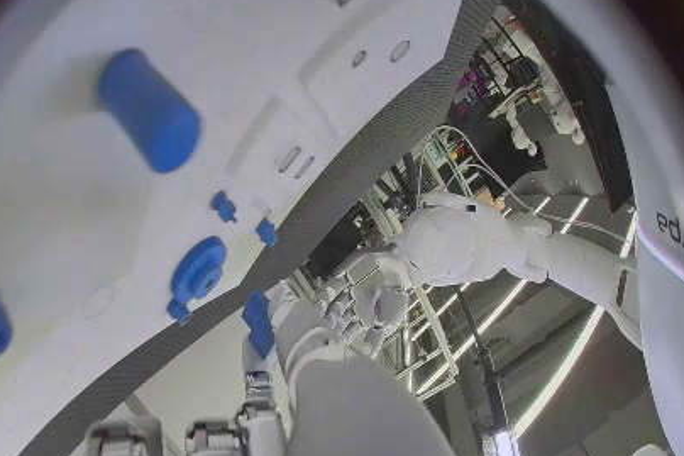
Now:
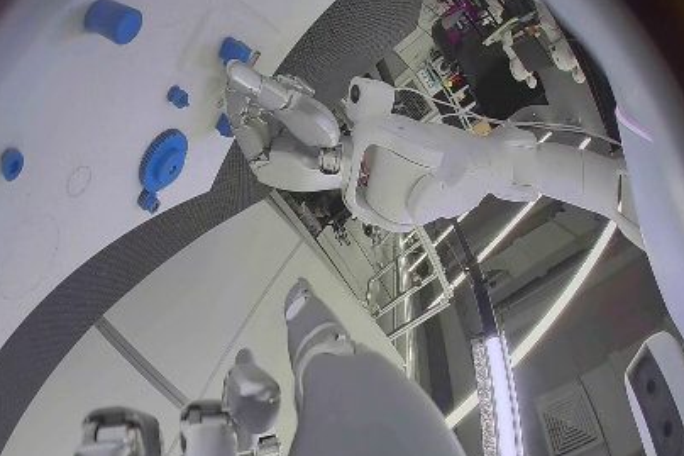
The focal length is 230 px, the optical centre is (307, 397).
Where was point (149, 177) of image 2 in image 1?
[182, 288]
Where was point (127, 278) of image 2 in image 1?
[147, 372]
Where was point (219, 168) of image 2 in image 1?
[251, 265]
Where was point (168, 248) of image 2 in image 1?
[190, 338]
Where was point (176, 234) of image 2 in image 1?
[200, 325]
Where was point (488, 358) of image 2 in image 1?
[499, 452]
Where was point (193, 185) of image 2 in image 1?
[224, 283]
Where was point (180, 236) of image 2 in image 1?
[203, 326]
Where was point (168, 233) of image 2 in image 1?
[192, 326]
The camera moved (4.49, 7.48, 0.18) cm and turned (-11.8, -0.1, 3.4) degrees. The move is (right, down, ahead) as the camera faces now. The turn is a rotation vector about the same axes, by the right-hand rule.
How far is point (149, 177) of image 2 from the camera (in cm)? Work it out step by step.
Same point in image 1: (182, 288)
Lens distortion: too large to triangulate
Depth by eye ~ 15.8 cm
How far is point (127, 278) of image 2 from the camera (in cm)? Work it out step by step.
Same point in image 1: (147, 372)
Lens distortion: too large to triangulate
Depth by eye ~ 27.8 cm
